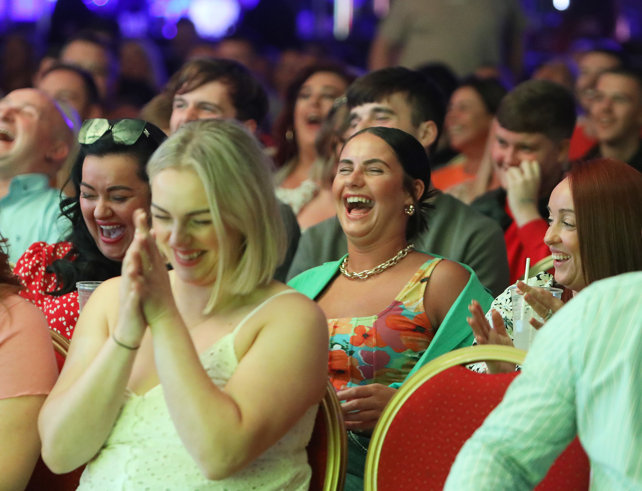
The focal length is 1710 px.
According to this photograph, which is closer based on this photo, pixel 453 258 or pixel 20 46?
pixel 453 258

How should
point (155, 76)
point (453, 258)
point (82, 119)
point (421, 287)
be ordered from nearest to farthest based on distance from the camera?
point (421, 287)
point (453, 258)
point (82, 119)
point (155, 76)

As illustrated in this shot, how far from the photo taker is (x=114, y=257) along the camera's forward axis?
15.5ft

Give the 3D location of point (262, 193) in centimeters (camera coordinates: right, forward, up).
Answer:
(-11, 322, 10)

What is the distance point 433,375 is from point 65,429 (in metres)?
0.69

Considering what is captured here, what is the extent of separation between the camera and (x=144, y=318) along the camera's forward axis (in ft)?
9.61

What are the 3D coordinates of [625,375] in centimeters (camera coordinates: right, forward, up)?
(45, 253, -19)

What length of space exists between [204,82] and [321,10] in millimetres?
10986

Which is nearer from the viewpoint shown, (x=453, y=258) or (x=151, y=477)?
(x=151, y=477)

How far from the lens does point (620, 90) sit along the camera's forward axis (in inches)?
329

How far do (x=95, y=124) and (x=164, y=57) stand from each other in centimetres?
1111

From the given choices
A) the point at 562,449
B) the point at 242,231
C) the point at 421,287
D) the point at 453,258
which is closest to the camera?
the point at 562,449

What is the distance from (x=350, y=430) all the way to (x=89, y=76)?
511 centimetres

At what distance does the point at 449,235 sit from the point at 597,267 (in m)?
1.92

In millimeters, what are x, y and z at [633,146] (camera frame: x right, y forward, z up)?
(1509, 8227, 477)

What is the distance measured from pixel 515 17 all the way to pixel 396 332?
683 cm

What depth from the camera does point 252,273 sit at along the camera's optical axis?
318 cm

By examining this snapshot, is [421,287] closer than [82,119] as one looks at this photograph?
Yes

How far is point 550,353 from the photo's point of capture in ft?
8.45

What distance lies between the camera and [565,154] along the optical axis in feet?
22.3

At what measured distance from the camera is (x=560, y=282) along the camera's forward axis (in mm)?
4070

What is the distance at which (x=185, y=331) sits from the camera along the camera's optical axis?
2.89 m

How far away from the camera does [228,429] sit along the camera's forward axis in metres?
2.78
